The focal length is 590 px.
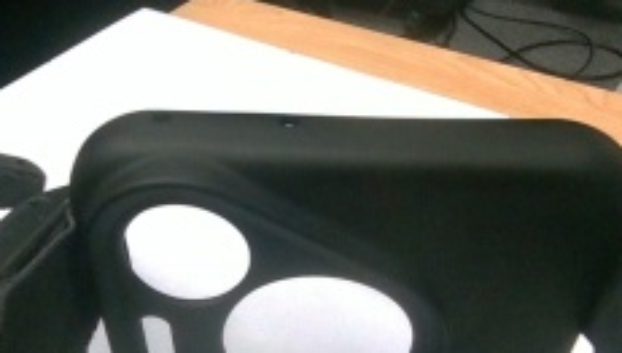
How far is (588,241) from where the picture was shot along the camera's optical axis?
0.263 ft

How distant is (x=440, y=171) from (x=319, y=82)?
415 mm

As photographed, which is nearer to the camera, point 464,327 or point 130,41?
point 464,327

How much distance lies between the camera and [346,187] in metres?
0.075

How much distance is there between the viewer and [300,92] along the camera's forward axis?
0.474 metres

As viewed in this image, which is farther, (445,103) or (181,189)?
(445,103)

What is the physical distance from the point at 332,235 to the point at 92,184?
0.033 metres

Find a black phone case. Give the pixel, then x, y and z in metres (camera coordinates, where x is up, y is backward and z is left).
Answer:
(351, 308), at (-0.071, -0.316, -0.021)

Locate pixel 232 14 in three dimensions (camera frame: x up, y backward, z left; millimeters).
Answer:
(173, -625, 84)

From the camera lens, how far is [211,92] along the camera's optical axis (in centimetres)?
48.3

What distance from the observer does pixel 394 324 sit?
307mm

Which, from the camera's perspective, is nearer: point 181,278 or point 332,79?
point 181,278

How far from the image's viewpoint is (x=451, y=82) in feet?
1.656

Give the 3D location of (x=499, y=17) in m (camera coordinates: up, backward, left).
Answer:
(0.481, -1.813, -0.567)

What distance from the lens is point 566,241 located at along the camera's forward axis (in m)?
0.080

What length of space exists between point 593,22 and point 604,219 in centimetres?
189.5

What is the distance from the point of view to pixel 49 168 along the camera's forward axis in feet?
1.385
